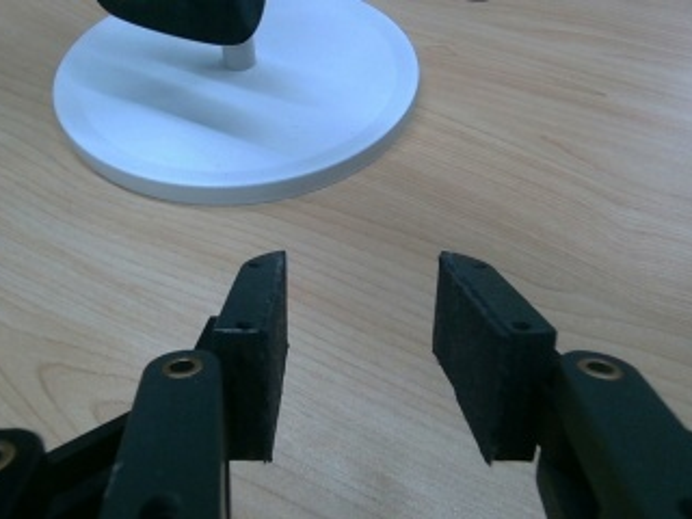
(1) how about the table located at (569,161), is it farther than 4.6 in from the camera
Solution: yes
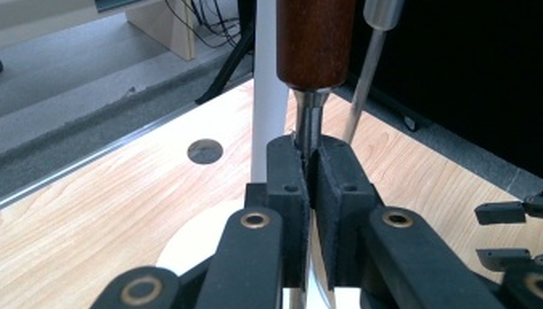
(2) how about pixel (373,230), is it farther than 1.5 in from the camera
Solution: yes
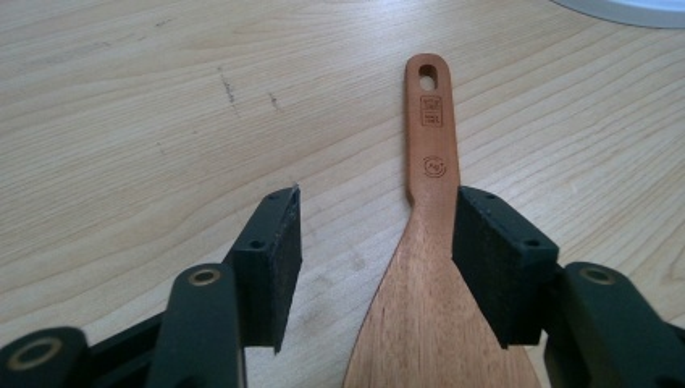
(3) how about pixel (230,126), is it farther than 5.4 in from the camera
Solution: yes
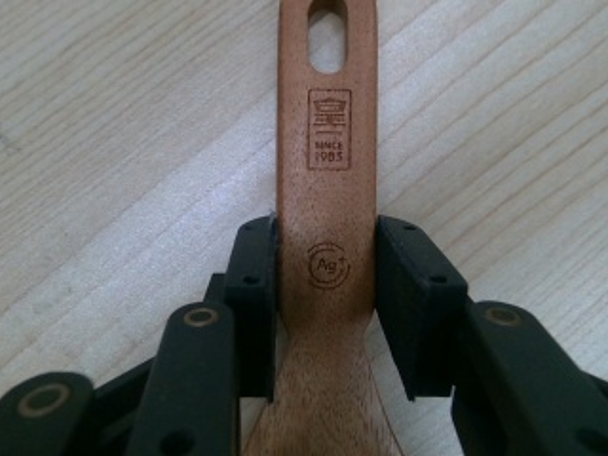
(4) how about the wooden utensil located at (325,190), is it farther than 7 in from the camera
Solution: no
